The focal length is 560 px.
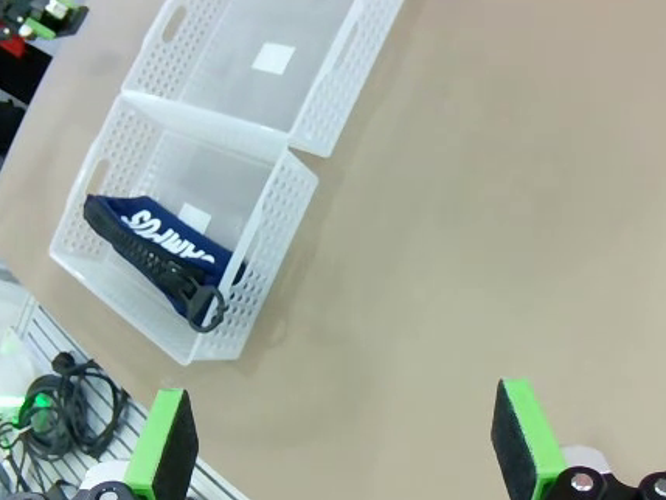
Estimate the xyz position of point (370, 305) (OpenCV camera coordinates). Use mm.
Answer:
(32, 47, 479)

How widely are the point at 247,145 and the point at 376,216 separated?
154 millimetres

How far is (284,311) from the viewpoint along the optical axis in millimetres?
522

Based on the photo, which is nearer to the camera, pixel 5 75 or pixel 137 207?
pixel 137 207

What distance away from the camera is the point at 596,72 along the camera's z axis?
0.42 metres

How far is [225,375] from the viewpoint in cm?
53.9

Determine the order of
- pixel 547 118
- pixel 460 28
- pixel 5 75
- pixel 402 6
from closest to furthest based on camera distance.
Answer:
pixel 547 118 < pixel 460 28 < pixel 402 6 < pixel 5 75

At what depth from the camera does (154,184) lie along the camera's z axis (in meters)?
0.66

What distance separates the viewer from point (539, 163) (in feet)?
1.42

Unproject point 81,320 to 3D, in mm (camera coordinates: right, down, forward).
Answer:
(-325, 93, 679)

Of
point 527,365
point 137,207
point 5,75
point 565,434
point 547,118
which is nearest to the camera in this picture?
point 565,434

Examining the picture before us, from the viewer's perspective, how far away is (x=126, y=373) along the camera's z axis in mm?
610

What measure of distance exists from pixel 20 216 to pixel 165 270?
50.3cm

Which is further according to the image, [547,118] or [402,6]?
[402,6]

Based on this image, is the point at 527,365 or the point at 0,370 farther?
the point at 0,370

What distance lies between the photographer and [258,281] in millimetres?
514

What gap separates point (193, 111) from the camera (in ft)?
1.80

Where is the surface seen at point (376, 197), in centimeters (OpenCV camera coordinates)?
(3.9, -4.6, 50.2)

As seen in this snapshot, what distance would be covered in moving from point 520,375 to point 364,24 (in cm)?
33.9

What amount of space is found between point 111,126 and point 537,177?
1.594 feet

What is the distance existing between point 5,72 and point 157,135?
1.53 meters

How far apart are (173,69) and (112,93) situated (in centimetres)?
16.9

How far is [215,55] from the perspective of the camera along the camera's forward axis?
670mm
